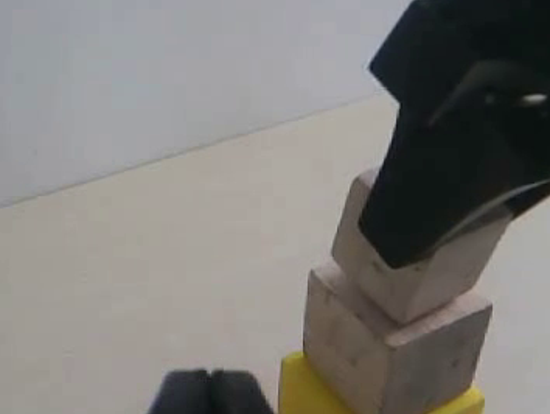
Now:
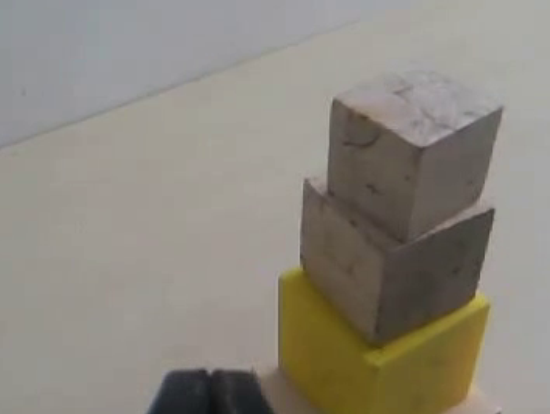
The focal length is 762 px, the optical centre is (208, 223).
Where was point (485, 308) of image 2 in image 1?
[480, 403]
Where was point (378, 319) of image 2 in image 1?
[380, 412]
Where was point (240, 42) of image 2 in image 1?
[242, 116]
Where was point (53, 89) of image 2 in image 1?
[59, 152]
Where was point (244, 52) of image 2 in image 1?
[246, 125]
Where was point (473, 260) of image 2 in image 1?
[471, 355]
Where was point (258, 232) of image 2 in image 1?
[255, 305]
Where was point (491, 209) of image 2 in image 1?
[489, 305]
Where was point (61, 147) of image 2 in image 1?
[63, 209]
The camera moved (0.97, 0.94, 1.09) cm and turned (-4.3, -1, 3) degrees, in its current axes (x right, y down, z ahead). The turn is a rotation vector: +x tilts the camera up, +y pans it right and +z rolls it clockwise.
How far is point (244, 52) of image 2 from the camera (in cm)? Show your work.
Same point in image 1: (246, 125)
Lens distortion: small
With the camera's turn undone = (246, 125) rotated by (4.3, 1, -3) degrees = (253, 64)
Parallax in y = 64 - 52 = 12 px
Pixels from centre = 64 - 223 = -159 px
Depth = (focal length * move down - pixels from centre * move ahead) / parallax = (762 * 0.94 - (-159) * 1.09) / 12 = (716.28 - (-173.31)) / 12 = 889.59 / 12 = 74.1 cm
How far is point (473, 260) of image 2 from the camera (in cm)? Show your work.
Same point in image 1: (471, 355)
Lens distortion: small
With the camera's turn undone = (471, 355) rotated by (4.3, 1, -3) degrees = (488, 283)
Parallax in y = 283 - 260 = 23 px
Pixels from centre = 283 - 223 = 60 px
Depth = (focal length * move down - pixels from centre * move ahead) / parallax = (762 * 0.94 - 60 * 1.09) / 23 = (716.28 - 65.4) / 23 = 650.88 / 23 = 28.3 cm
